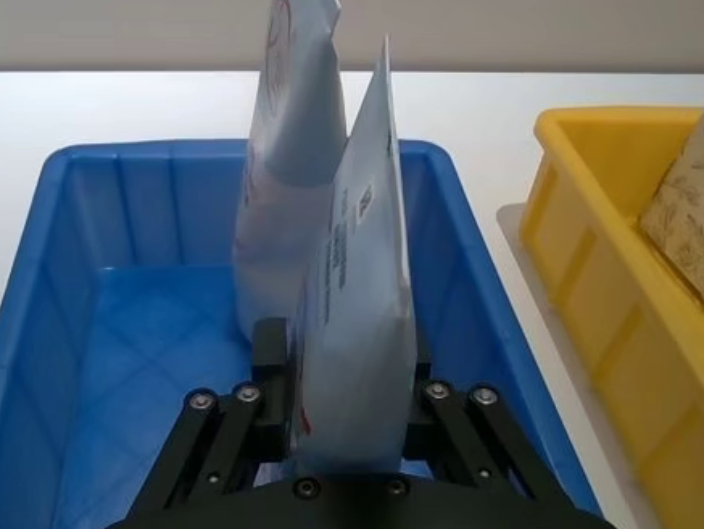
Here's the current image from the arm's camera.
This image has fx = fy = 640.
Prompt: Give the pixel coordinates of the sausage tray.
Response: I don't see the sausage tray anywhere in the frame.

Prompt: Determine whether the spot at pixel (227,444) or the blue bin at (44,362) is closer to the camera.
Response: The spot at pixel (227,444) is closer to the camera.

